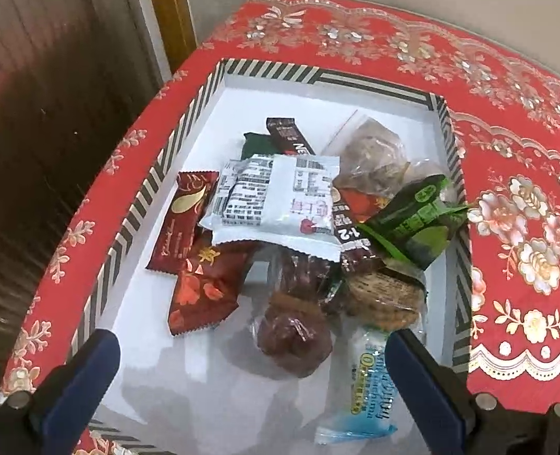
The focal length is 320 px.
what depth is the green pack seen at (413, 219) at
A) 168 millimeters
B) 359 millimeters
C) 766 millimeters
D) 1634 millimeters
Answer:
A) 168 millimeters
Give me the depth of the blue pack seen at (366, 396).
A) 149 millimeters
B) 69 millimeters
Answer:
A) 149 millimeters
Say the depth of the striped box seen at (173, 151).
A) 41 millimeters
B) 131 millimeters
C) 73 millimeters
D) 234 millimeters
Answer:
D) 234 millimeters
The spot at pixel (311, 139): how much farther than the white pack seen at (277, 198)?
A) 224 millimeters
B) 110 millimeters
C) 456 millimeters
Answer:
B) 110 millimeters
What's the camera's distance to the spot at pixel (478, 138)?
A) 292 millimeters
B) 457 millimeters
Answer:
A) 292 millimeters
